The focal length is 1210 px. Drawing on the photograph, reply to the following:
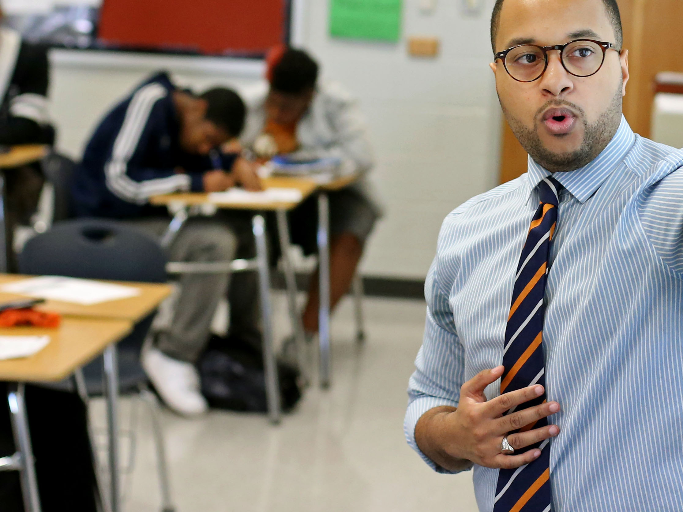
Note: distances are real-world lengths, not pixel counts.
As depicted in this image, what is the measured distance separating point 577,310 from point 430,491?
234 centimetres

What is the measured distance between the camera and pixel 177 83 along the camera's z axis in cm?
544

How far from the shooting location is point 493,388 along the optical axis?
1180mm

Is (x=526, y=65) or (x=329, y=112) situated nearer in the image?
(x=526, y=65)

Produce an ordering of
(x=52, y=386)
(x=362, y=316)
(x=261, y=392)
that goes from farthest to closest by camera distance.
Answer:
(x=362, y=316) > (x=261, y=392) > (x=52, y=386)

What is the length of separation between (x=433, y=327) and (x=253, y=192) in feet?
9.32

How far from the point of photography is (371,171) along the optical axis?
5.01 metres

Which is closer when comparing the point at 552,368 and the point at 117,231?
the point at 552,368

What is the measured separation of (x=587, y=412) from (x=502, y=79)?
0.32 m

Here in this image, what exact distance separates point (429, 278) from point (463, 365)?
0.10 metres

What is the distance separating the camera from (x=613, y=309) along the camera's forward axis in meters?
1.10

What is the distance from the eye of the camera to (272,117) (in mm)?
4616

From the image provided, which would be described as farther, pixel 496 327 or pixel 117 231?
pixel 117 231

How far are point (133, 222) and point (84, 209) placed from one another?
0.63ft

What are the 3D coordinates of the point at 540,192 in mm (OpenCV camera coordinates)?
(195, -63, 1175)

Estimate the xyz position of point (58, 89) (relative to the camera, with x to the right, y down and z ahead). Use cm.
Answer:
(-131, -77, 562)

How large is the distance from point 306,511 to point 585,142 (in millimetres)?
2296

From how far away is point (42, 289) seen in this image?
282 cm

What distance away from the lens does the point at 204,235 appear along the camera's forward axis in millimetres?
4083

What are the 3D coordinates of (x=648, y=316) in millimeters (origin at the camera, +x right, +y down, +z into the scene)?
(281, 56, 1091)

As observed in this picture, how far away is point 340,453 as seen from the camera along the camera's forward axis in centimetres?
368

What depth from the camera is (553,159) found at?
1.13 m

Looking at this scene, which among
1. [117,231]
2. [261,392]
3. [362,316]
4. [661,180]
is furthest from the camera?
[362,316]
